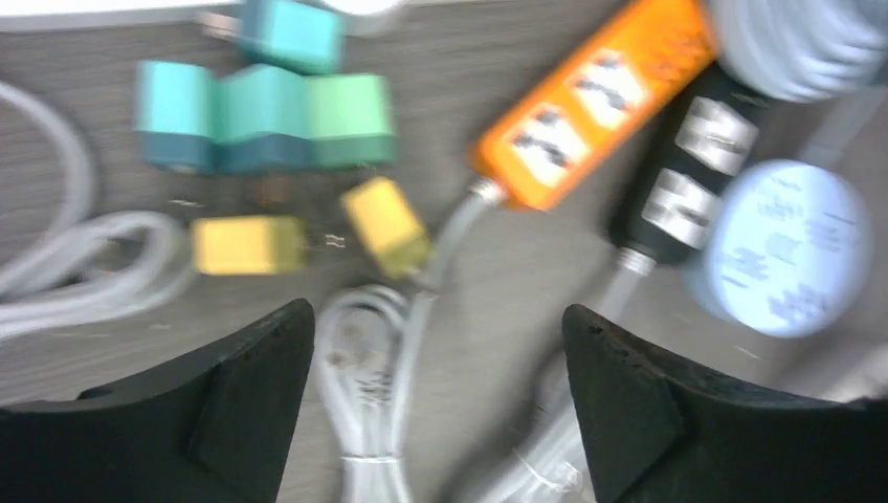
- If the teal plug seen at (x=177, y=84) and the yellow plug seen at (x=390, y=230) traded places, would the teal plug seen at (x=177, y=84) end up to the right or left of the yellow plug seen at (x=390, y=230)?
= right
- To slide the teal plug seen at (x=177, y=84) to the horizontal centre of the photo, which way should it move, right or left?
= right
